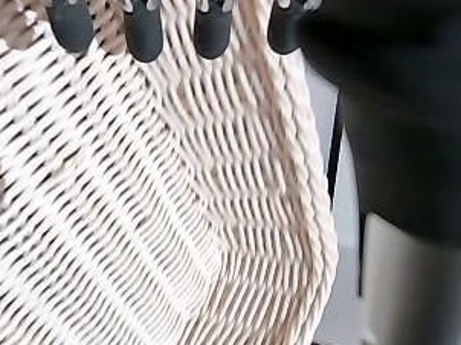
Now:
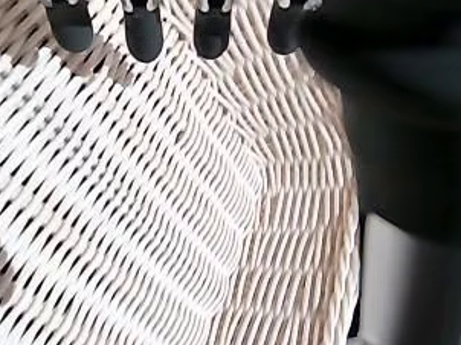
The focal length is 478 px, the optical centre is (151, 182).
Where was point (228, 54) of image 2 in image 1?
[209, 150]
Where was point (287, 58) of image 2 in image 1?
[264, 170]
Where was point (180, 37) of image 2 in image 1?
[166, 125]
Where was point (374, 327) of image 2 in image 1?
on the gripper
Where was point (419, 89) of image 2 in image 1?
on the gripper
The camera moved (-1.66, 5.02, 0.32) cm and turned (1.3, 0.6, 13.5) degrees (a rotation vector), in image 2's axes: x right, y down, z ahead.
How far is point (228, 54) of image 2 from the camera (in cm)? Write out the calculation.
Match in image 1: (209, 150)
Lens distortion: small
With the camera's turn undone = (209, 150) rotated by (-1.3, -0.6, -13.5) degrees = (196, 149)
Parallax in y = 149 − 54 = 95 px
Pixels from centre = 149 − 182 = -33 px
Depth = (focal length × move down − pixels from centre × move ahead) / parallax = (478 × 5.02 − (-33) × 0.32) / 95 = (2399.56 − (-10.56)) / 95 = 2410.12 / 95 = 25.4 cm
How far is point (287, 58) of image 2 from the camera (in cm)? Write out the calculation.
Match in image 1: (264, 170)
Lens distortion: small
With the camera's turn undone = (264, 170) rotated by (-1.3, -0.6, -13.5) degrees = (254, 155)
Parallax in y = 155 − 58 = 97 px
Pixels from centre = 155 − 182 = -27 px
Depth = (focal length × move down − pixels from centre × move ahead) / parallax = (478 × 5.02 − (-27) × 0.32) / 97 = (2399.56 − (-8.64)) / 97 = 2408.2 / 97 = 24.8 cm
